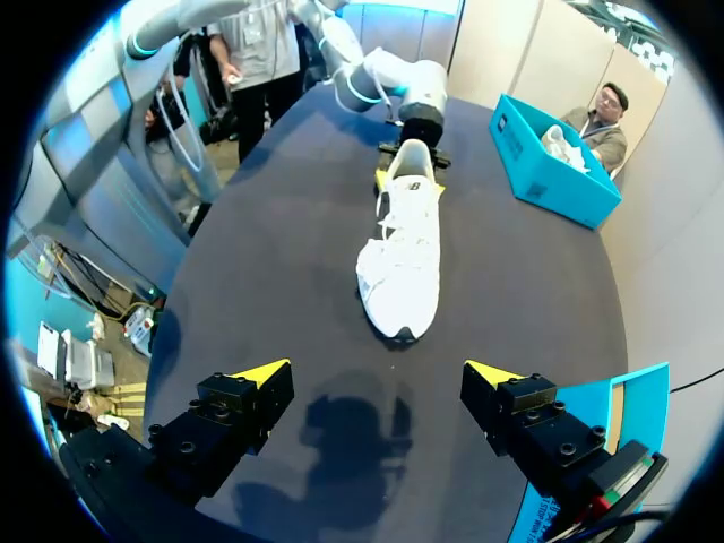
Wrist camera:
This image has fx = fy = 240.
**How far away does the shoe at (406, 242) sit from the point where this was shot? Tell me briefly.**
I'd say 28.2 centimeters.

**Estimate how far from the lens the spot at pixel (483, 119) is. Tell me briefly.**
About 64.3 centimeters.

**Along the optical axis, what's the offset from the spot at pixel (376, 295) to the spot at pixel (338, 153)? Tell me briefly.**
It's 19.9 centimeters deeper.

**Could you estimate how far the spot at pixel (424, 335) is from the camera? Tell me briefly.**
About 31.4 centimeters.

